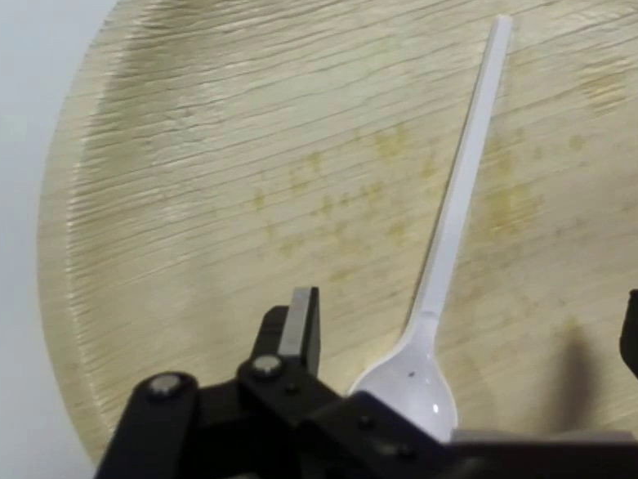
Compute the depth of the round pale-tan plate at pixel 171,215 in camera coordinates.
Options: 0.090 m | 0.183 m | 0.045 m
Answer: 0.183 m
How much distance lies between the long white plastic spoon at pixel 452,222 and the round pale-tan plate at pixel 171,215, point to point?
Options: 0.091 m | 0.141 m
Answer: 0.091 m
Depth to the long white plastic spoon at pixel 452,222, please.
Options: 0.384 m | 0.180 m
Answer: 0.180 m
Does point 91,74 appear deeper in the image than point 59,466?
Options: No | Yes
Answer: No
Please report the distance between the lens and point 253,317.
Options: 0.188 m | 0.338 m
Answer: 0.188 m
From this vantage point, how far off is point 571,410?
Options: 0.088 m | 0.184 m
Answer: 0.184 m
